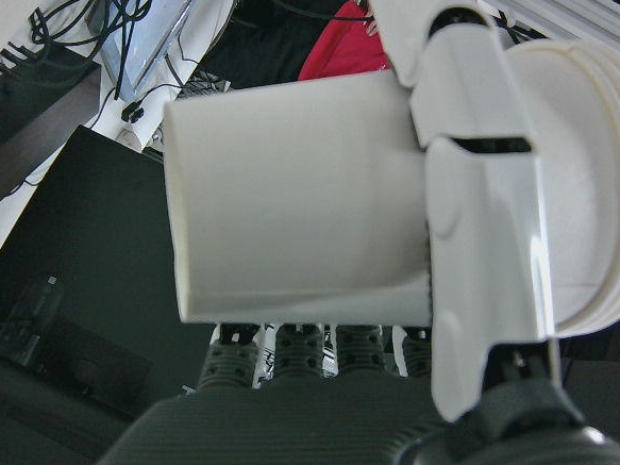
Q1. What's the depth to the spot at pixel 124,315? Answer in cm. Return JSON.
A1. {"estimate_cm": 57.5}

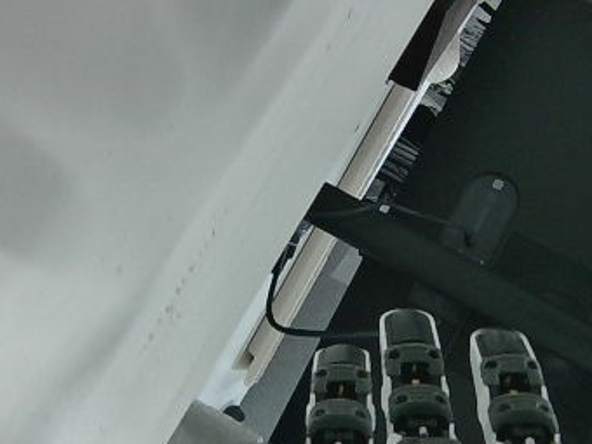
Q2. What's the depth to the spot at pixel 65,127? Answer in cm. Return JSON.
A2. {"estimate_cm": 15.9}

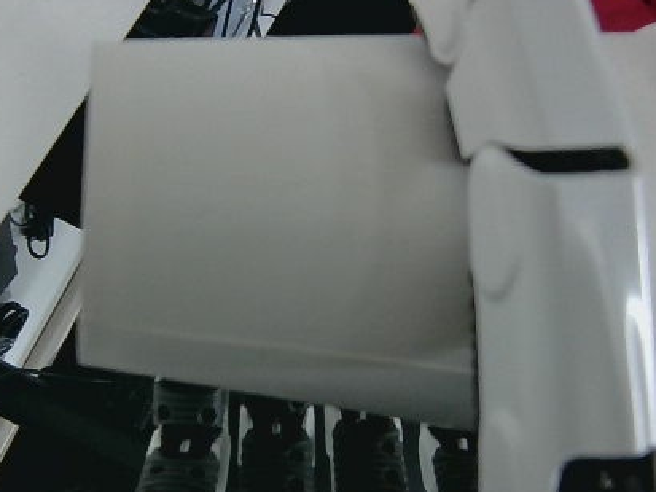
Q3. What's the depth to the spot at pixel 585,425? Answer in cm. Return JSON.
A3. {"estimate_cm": 7.7}

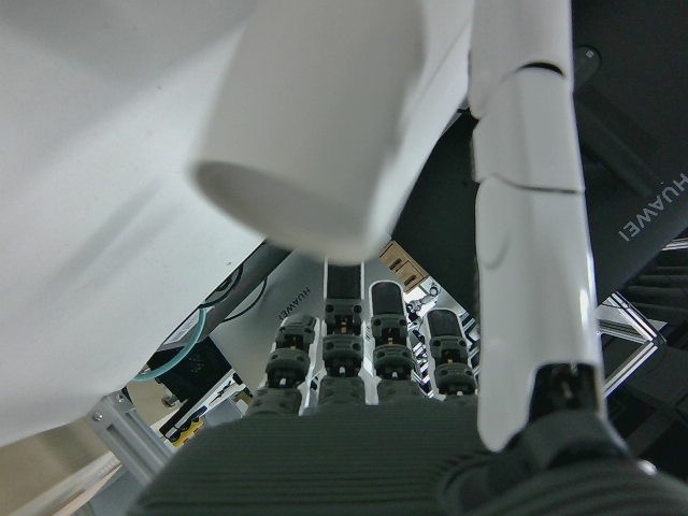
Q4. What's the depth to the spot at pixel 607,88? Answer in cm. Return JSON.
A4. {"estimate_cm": 66.5}

